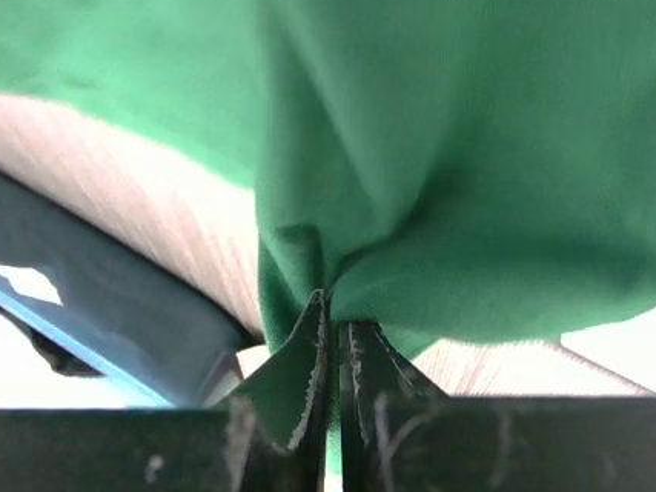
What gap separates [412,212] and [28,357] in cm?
58.3

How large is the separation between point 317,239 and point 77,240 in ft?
1.027

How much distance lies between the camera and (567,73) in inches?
4.54

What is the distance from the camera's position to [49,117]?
0.302m

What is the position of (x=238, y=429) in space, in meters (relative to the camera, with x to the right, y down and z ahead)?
(-0.005, 0.010, 0.034)

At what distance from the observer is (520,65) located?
11.8cm

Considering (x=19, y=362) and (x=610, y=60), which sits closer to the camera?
(x=610, y=60)

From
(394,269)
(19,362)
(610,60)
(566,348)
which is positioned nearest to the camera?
(610,60)

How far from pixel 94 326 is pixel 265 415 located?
1.080ft

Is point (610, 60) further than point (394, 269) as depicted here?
No

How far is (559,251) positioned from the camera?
132 mm

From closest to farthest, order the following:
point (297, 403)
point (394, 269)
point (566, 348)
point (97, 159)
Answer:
point (297, 403), point (394, 269), point (566, 348), point (97, 159)

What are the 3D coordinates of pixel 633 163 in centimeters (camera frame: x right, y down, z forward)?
(6.4, -1.7, 12.2)

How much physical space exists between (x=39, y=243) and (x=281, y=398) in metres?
0.376

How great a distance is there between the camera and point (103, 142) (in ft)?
0.948

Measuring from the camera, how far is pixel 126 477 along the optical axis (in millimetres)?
32

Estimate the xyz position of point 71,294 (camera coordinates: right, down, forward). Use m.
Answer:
(-0.163, 0.030, 0.390)

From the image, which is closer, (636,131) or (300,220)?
(636,131)

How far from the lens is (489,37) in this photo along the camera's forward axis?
116 millimetres

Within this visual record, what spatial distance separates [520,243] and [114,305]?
316mm

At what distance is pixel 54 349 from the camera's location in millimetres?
568

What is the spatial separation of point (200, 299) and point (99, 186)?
103 mm

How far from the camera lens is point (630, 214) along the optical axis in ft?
0.420
